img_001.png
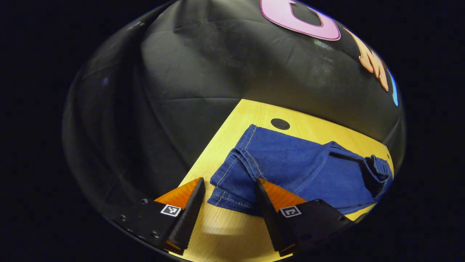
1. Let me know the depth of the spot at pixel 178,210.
approximately 0.056 meters
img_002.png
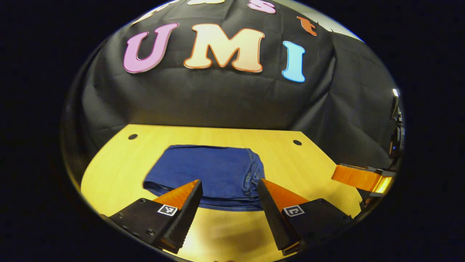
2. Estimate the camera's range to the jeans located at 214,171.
approximately 0.297 meters
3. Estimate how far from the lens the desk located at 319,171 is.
approximately 0.333 meters
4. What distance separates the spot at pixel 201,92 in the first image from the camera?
approximately 0.398 meters
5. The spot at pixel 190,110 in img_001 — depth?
approximately 0.441 meters
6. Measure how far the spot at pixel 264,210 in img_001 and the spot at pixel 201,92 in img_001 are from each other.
approximately 0.432 meters
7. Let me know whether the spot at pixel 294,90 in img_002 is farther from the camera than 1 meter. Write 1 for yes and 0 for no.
0
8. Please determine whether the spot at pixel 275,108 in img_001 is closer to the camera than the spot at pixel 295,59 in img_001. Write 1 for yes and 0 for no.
0
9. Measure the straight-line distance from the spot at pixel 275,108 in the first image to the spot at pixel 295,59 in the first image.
approximately 0.212 meters
